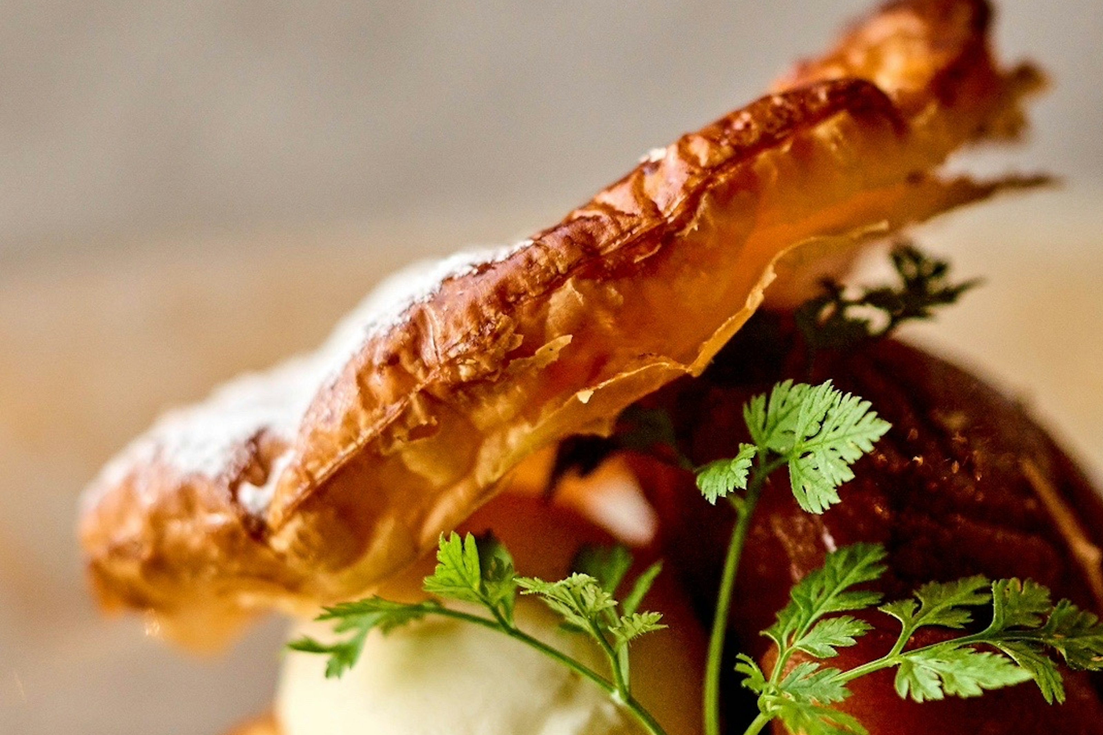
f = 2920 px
What would a ruler say the puff pastry lid is, lengthwise? Round it.

roughly 9 cm

Tell me the distance from the camera to the puff pastry lid. Round it.

roughly 23 cm

Depth of the chervil sprig located at (794, 631) from the viewer? Round it.

roughly 23 cm

Range to the dessert on plate? Round it.

roughly 26 cm

